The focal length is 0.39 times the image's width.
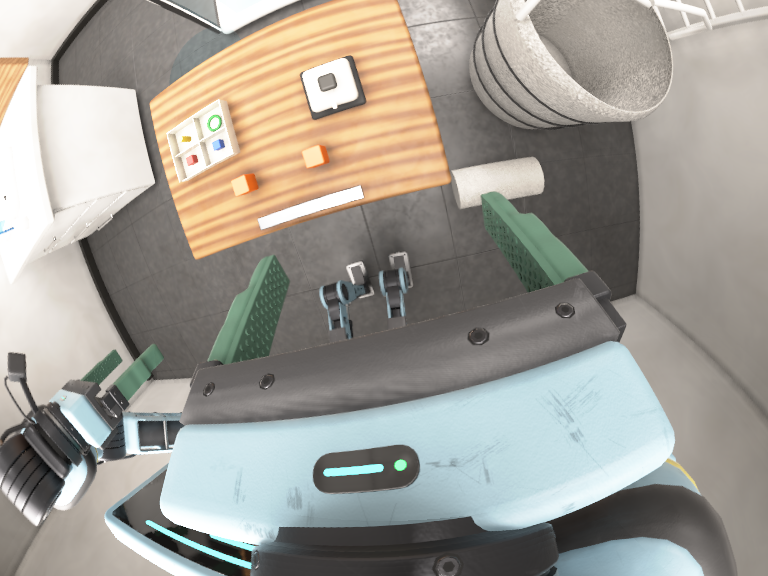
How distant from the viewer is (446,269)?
1505mm

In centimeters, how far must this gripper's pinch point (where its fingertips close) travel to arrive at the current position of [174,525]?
34.8

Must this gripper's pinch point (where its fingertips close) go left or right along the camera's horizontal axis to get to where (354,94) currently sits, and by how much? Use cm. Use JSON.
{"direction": "left", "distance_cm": 5.5}

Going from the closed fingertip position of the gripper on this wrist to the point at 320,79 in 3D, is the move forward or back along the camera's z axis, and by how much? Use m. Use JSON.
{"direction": "forward", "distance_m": 0.315}

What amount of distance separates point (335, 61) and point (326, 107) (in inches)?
4.00

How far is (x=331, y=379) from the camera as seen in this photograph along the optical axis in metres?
0.062

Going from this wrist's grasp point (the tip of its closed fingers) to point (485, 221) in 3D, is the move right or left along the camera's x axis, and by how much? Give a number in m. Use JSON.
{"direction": "right", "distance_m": 0.054}

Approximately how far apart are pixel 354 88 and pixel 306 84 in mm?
100

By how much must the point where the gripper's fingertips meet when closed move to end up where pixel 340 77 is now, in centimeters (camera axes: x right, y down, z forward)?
(-8.2, -38.7, 32.5)

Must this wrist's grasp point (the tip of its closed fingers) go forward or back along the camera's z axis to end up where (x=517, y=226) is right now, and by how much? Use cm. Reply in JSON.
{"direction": "back", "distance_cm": 4.3}

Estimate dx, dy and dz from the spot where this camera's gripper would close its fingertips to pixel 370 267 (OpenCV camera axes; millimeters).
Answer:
(-67, -81, 1382)

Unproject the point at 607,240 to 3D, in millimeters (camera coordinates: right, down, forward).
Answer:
(1281, -272, 1350)

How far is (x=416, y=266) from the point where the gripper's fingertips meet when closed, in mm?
1374

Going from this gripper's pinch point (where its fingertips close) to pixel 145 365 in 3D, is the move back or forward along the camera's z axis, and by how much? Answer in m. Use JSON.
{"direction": "forward", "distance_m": 0.081}

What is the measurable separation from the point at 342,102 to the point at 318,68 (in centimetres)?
9.3

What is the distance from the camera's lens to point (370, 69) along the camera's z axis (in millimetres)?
498

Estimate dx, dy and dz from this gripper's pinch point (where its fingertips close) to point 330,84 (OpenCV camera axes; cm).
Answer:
(-10.0, -36.5, 31.9)

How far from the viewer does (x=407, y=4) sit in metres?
0.959

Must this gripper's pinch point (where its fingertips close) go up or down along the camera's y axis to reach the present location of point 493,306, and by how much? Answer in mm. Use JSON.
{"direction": "down", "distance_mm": 29}

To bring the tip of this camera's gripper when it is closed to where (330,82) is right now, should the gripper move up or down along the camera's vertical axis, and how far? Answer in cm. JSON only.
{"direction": "up", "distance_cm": 36.9}
